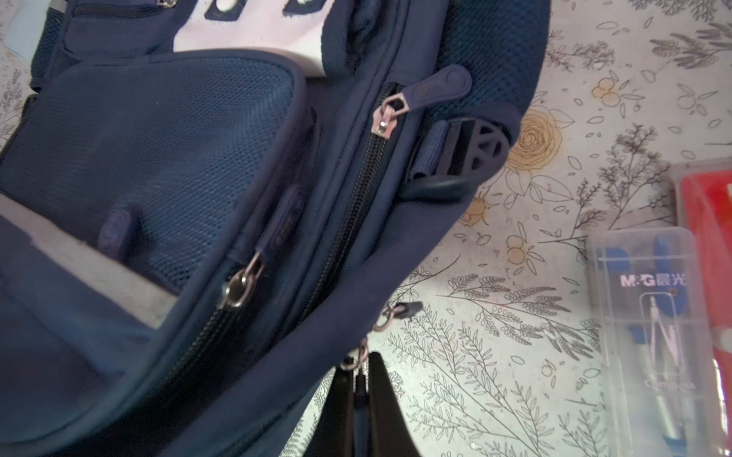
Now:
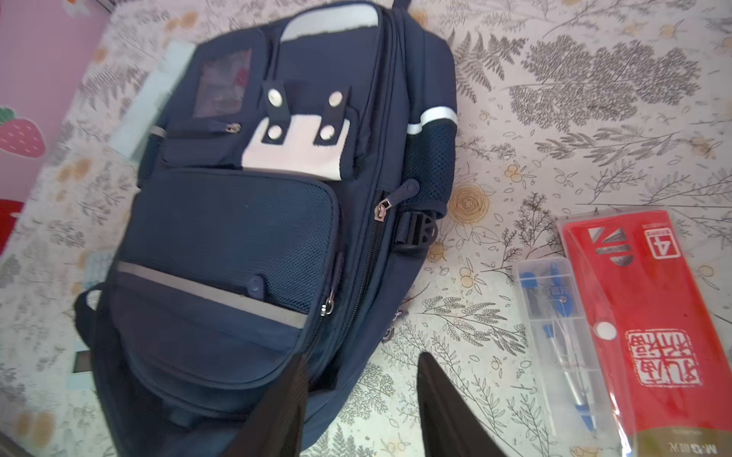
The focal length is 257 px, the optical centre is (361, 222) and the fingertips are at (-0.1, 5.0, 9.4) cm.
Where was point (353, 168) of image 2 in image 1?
[347, 49]
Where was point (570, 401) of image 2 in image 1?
[658, 430]
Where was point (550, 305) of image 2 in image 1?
[652, 300]
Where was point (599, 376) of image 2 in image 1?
[710, 405]
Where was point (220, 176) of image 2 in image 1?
[139, 64]
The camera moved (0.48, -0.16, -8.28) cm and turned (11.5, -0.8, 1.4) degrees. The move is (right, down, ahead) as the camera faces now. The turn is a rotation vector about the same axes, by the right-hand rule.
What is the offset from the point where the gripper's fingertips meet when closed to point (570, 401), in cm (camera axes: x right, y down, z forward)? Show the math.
Match in image 1: (658, 430)
Lens distortion: small
With the camera's turn undone = (658, 430) rotated by (-11.5, 0.8, -1.4) degrees = (741, 529)
Shift in x = 741 − 570 = 171 px
Pixels from centre = 741 − 361 = 380 px
Depth = (focal length × move right − pixels from centre × move ahead) / shift = (257 × 0.48 − 380 × (-8.28)) / 171 = (123.36 − (-3146.4)) / 171 = 3269.76 / 171 = 19.1 cm
Right of the camera ≈ 15.6 cm
Down from the camera ≈ 12.5 cm
From the fingertips = (right, down, depth) − fingertips = (15.6, 12.5, 19.1) − (-0.1, 5.0, 9.4) = (15.7, 7.5, 9.7) cm
Would the fingertips close on that exact spot? no
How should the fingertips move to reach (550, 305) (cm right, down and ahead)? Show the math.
Match in image 1: (652, 300)
Lens distortion: small
With the camera's turn undone = (652, 300) rotated by (-11.5, 0.8, -1.4) degrees = (689, 355)
Shift in x = 689 − 550 = 139 px
Pixels from centre = 689 − 361 = 328 px
Depth = (focal length × move right − pixels from centre × move ahead) / shift = (257 × 0.48 − 328 × (-8.28)) / 139 = (123.36 − (-2715.84)) / 139 = 2839.2 / 139 = 20.4 cm
Right of the camera ≈ 15.0 cm
Down from the camera ≈ 6.2 cm
From the fingertips = (right, down, depth) − fingertips = (15.0, 6.2, 20.4) − (-0.1, 5.0, 9.4) = (15.1, 1.2, 11.0) cm
Would the fingertips close on that exact spot? no
